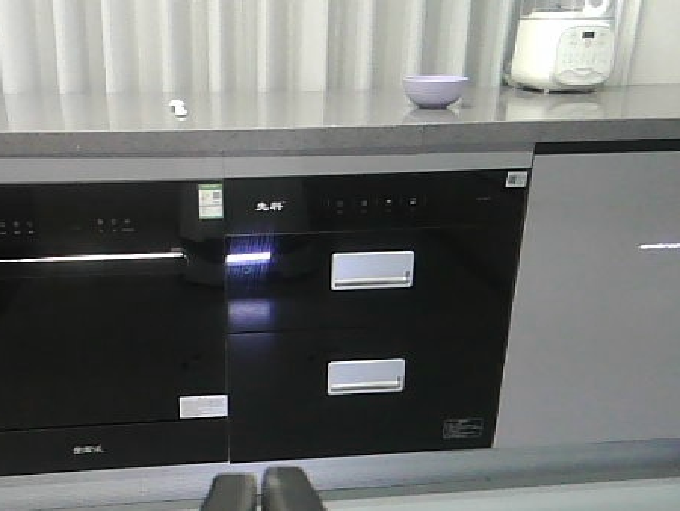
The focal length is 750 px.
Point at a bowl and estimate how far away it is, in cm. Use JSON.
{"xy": [429, 91], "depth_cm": 151.3}
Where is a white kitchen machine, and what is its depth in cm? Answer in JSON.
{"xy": [564, 52], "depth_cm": 174.5}
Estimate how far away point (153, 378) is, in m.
1.52
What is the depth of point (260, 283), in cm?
146.4
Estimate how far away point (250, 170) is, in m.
1.37
